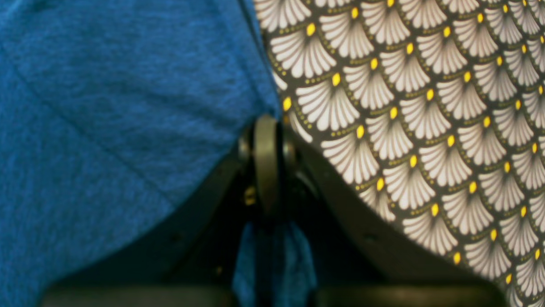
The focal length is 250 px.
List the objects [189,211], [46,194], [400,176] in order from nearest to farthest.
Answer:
[189,211]
[46,194]
[400,176]

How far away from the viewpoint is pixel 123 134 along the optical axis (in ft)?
0.331

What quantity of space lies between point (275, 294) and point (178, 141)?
7.6cm

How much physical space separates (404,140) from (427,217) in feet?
0.140

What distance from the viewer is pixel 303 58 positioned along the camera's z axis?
122 millimetres

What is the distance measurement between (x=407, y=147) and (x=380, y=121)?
2.0 centimetres

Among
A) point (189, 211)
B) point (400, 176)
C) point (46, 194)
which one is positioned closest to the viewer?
point (189, 211)

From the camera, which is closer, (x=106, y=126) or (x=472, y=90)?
(x=106, y=126)

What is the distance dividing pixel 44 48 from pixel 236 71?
75 millimetres

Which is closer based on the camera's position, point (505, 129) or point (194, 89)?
point (194, 89)

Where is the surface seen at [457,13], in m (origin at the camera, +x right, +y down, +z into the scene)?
(0.110, -0.083, 0.142)

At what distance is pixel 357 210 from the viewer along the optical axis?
0.066 m

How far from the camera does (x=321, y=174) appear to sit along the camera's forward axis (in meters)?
0.080

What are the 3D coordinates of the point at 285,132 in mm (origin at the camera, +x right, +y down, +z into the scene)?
(5, -8, 99)

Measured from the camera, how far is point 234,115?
0.106 metres

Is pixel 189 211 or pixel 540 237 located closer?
pixel 189 211

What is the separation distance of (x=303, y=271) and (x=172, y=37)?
4.51 inches

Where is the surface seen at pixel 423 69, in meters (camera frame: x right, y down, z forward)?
(0.084, -0.047, 0.134)

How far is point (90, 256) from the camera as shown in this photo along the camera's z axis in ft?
0.309

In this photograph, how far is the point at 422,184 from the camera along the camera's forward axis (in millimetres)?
129

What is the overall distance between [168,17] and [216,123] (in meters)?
0.050

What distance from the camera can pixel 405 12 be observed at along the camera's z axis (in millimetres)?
135

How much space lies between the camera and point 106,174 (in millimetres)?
99
